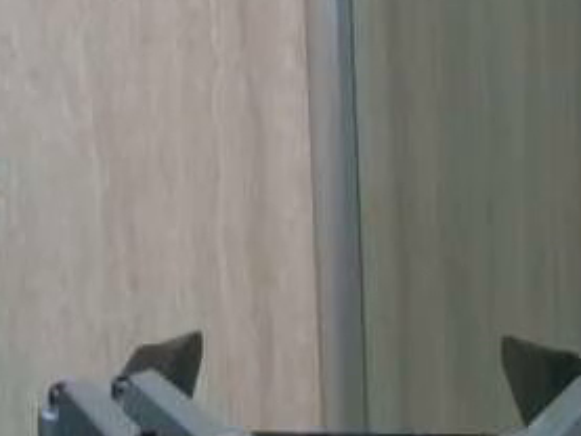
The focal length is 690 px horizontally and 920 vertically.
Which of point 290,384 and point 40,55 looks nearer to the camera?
point 40,55

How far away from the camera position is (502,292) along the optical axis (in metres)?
0.633

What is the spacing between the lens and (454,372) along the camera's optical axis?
2.209ft

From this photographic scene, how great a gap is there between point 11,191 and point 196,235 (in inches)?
6.74

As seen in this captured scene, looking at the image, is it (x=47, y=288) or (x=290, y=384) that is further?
(x=290, y=384)

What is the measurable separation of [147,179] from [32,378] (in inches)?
5.73

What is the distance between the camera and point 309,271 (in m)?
0.736

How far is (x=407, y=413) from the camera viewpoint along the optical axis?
71.3 centimetres

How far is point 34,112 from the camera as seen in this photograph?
509 millimetres

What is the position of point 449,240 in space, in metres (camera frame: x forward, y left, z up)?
(0.659, -0.155, -0.015)

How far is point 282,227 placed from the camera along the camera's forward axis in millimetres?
704

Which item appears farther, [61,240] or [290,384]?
[290,384]

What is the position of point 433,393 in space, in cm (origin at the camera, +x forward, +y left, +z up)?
(69.2, -14.3, -12.9)

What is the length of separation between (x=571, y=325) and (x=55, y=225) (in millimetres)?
432

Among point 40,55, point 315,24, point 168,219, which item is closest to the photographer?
point 40,55

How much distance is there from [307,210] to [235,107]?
12.9 cm

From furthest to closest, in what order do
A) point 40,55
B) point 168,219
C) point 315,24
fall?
point 315,24 > point 168,219 > point 40,55

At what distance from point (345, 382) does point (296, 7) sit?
0.986 feet

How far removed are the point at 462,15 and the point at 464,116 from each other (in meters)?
0.071

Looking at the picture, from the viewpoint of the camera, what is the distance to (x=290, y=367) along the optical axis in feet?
2.395

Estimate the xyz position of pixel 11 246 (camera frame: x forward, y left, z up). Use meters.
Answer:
(0.506, 0.200, -0.014)

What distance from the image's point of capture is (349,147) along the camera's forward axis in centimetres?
71.3

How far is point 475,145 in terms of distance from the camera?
632 millimetres
